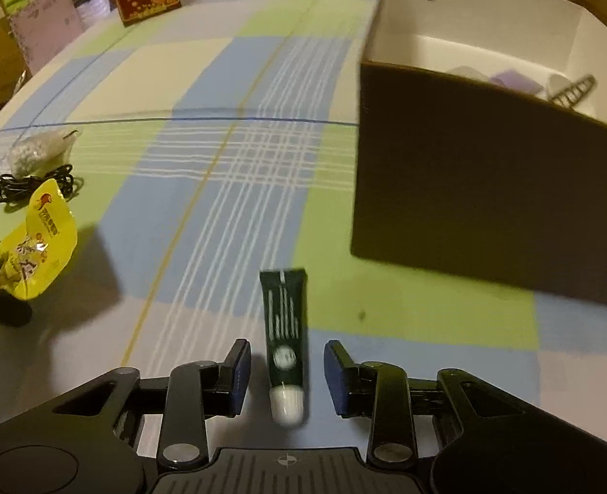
Which one is closer to the lens, the spot at <431, 293> or the spot at <350, 166>, in this image? the spot at <431, 293>
Can you see whether the spot at <461, 240> or the spot at <412, 52> is farther from the camera? the spot at <412, 52>
Let me know the depth of the spot at <507, 116>. 10.6 centimeters
Estimate the distance from the camera to the spot at <257, 369>. 16.6 centimeters
What's the range from the camera to the spot at <499, 414>? 6.8 centimeters
In the actual world, the spot at <507, 116> is how far from the spot at <350, 166>? 14.8 centimeters
Length of the straight line joining the spot at <257, 369> and the spot at <461, 240>? 11.7 centimeters
